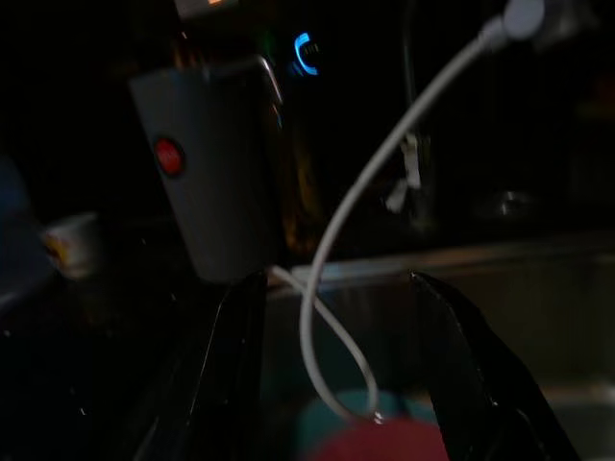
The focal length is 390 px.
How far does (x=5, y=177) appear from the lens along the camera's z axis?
0.536 meters

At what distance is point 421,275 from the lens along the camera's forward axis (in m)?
0.102

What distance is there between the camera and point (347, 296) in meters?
0.442

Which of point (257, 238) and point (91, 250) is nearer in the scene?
point (257, 238)

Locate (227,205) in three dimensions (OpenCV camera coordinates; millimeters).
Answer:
(-90, -17, 431)

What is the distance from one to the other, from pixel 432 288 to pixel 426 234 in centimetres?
38.9

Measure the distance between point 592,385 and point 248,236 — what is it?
0.420 m

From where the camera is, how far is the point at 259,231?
0.459m

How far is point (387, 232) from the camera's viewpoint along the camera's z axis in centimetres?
49.0

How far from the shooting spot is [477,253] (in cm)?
42.7

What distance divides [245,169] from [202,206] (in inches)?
2.48

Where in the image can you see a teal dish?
(318,423)

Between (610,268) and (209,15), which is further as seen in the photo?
(209,15)

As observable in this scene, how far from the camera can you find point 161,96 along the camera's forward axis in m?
0.394

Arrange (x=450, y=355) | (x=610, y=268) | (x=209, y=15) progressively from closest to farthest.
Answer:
(x=450, y=355)
(x=610, y=268)
(x=209, y=15)

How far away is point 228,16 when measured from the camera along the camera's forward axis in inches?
19.09

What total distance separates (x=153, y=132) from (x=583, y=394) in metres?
0.554

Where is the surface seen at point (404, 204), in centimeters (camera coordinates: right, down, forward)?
(11.9, -2.0, 47.8)
